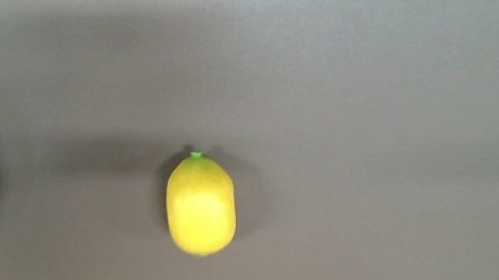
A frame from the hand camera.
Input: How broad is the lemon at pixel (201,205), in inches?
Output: 2.2 inches
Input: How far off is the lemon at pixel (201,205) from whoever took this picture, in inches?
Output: 13.7 inches
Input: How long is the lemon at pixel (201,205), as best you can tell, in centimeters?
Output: 8.8 centimeters
